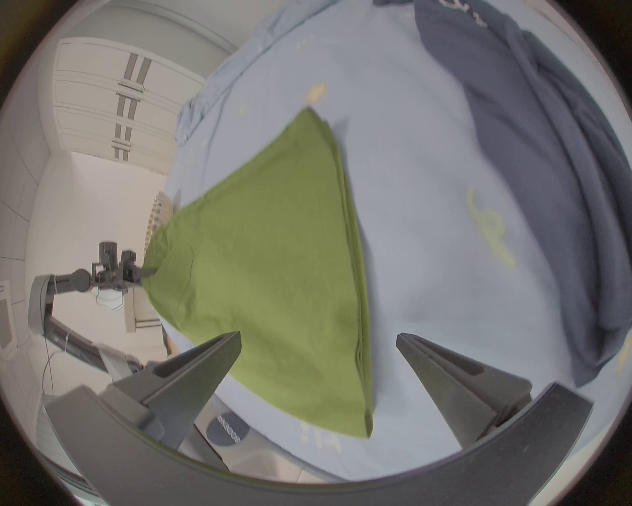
**Question:** quick q: the spot at pixel (333, 401) under 7cm from the cam?
**Answer:** no

**Question:** Tell me if the spot at pixel (342, 182) is nearer to the camera than 20cm.
**Answer:** yes

**Question:** is the spot at pixel (340, 276) further away than 8cm from cam
**Answer:** yes

**Question:** Which is nearer to the camera, would you say: the spot at pixel (204, 238) or the spot at pixel (446, 236)?
**Answer:** the spot at pixel (446, 236)

**Question:** camera to the spot at pixel (412, 340) longer than camera to the spot at pixel (244, 237)?
**Answer:** no

